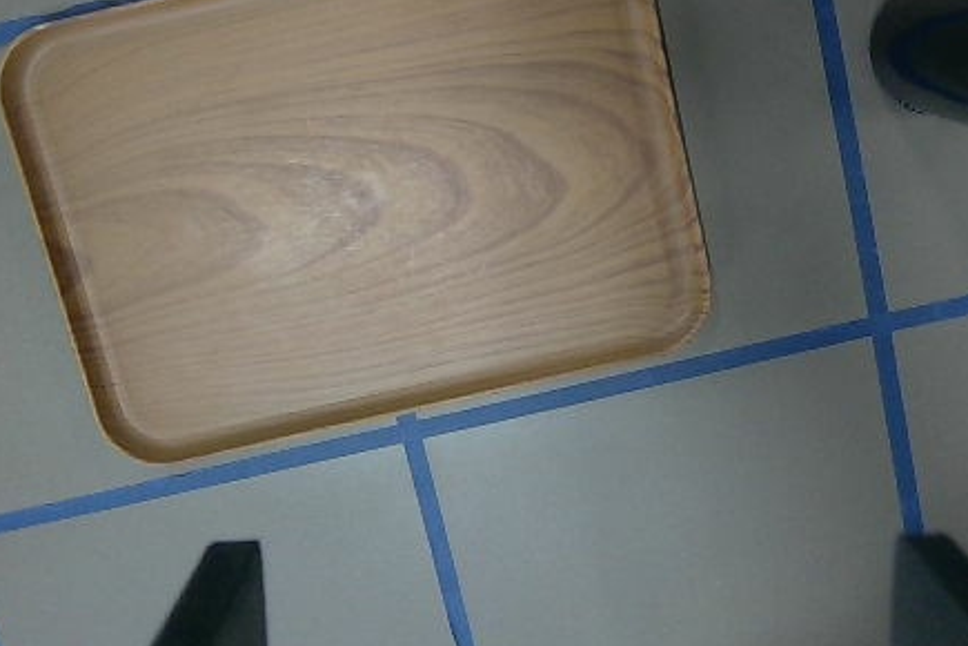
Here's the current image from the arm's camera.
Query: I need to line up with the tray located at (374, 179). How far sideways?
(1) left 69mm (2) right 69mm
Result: 1
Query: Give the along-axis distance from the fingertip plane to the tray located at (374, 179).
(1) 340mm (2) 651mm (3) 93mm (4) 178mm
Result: 1
